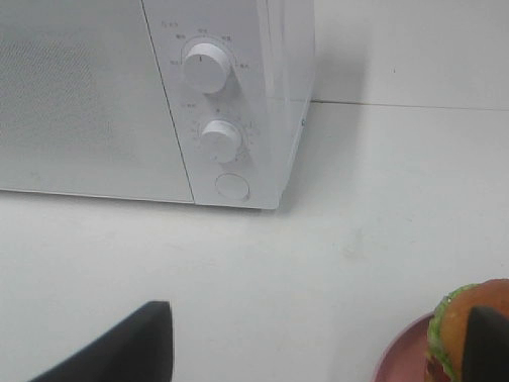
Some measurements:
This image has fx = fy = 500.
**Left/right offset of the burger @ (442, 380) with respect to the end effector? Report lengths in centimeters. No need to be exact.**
9 cm to the right

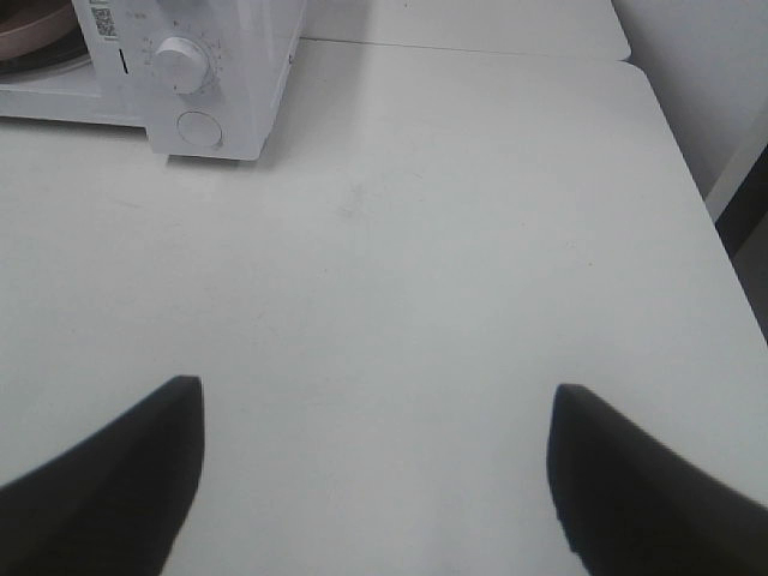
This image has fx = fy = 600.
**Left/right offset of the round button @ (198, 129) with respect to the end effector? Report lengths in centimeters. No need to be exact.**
14 cm to the left

